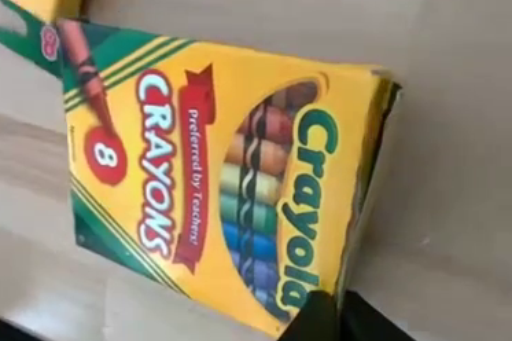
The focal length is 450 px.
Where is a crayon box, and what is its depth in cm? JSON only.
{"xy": [225, 135], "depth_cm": 10.5}
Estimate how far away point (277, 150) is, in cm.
10.0
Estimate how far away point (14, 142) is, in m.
0.165
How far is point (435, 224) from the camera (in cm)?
11.5
